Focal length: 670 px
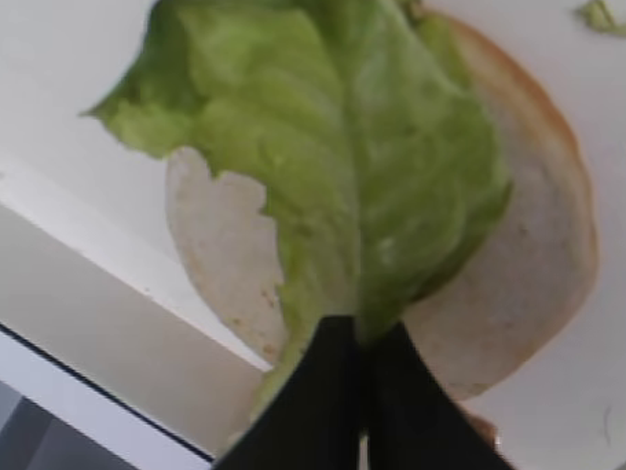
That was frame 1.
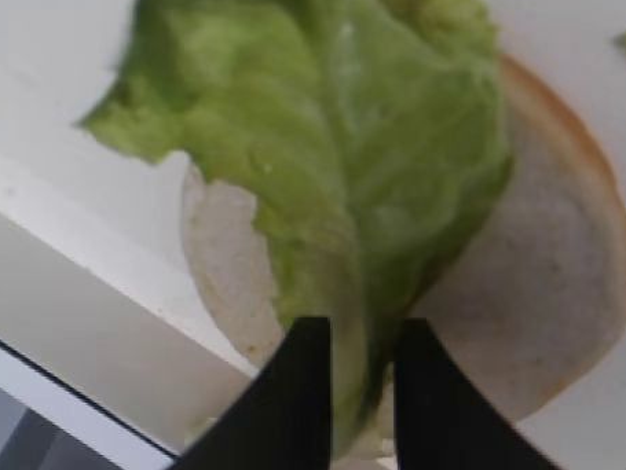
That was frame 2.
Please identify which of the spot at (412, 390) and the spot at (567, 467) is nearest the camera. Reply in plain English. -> The spot at (412, 390) is closest.
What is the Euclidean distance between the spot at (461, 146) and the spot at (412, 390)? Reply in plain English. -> Approximately 4.0 cm.
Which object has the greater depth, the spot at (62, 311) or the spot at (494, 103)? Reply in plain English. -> That's the spot at (62, 311).
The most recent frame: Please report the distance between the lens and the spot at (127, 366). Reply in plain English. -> Approximately 17.2 cm.
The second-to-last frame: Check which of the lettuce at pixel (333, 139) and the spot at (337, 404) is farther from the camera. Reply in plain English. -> The lettuce at pixel (333, 139), I'd say.
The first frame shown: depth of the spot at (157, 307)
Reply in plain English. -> The depth is 18.5 cm.
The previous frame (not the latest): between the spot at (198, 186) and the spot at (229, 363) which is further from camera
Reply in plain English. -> The spot at (229, 363) is more distant.
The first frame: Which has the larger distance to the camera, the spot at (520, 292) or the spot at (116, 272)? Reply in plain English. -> The spot at (116, 272).
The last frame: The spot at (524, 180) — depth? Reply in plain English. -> That's 11.4 cm.
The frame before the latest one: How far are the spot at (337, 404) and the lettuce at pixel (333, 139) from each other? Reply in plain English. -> Around 4.3 cm, point to point.
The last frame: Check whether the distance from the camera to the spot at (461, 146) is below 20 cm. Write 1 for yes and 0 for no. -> 1
